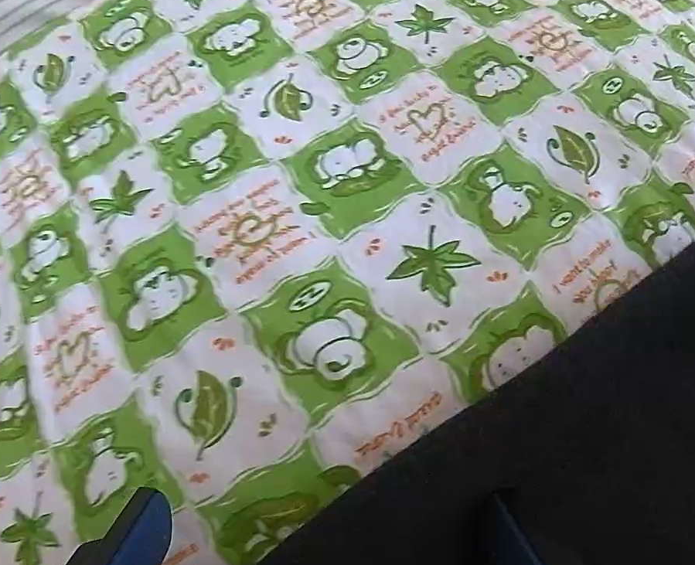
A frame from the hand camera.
Measured in 3D, the distance from point (x=148, y=143) to point (x=38, y=105) is 74 millimetres.
From the camera's viewpoint, the farther of point (x=517, y=515) and point (x=473, y=199) is point (x=473, y=199).
The camera depth at point (x=148, y=143) is 188 millimetres.
Between point (x=226, y=413) and point (x=438, y=553), the nearer to the camera turns out to be point (x=438, y=553).
Point (x=207, y=518) appears at a camera distance of 115 millimetres.
From the lens, point (x=38, y=105) is about 190 millimetres away.
The straight-line distance between point (x=517, y=515) and point (x=207, y=518) is 82 millimetres.
As the crow flies, point (x=226, y=413) to point (x=438, y=553) is 72 millimetres.
